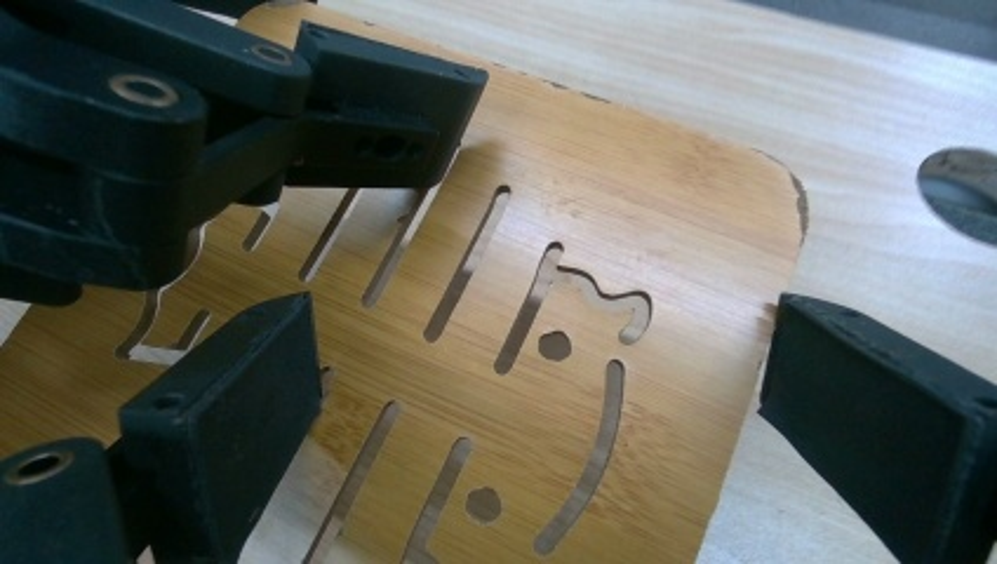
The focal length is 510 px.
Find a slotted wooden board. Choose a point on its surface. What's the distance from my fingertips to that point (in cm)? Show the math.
Where the fingertips would meet: at (537, 320), depth ≈ 11.2 cm
Slotted wooden board: at (661, 205), depth ≈ 9.2 cm
Ahead = object depth − fingertip depth = 9.2 − 11.2 = -2.0 cm
Right of the fingertips ≈ 2.1 cm
Down from the fingertips ≈ -2.2 cm
Straight-line distance = √(ahead² + right² + down²) = √((-2.0)² + 2.1² + (-2.2)²) = 3.6 cm
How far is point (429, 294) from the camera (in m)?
0.092
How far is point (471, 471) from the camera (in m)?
0.083
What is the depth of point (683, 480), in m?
0.080
